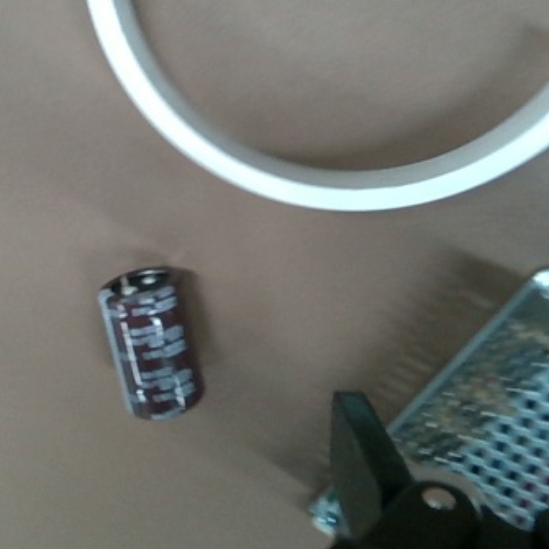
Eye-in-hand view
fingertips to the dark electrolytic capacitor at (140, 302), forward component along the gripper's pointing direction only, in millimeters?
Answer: 53 millimeters
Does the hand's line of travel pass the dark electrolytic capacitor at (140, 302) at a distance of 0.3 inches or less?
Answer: Nope
